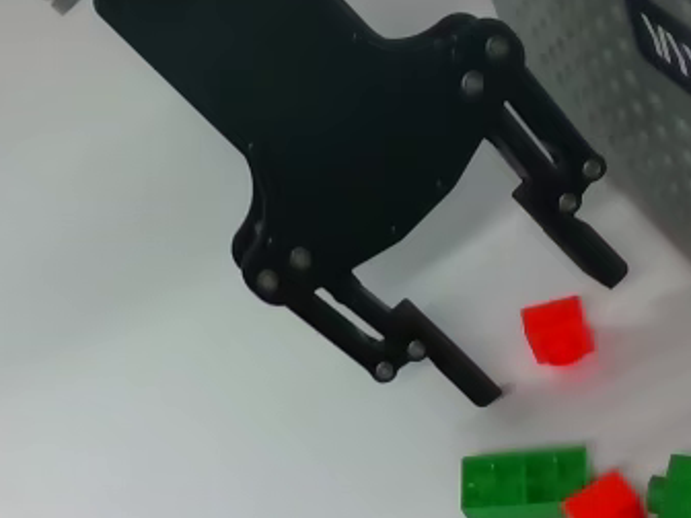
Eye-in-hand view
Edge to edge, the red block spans 1.6 cm.
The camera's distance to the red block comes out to 33.1 cm.
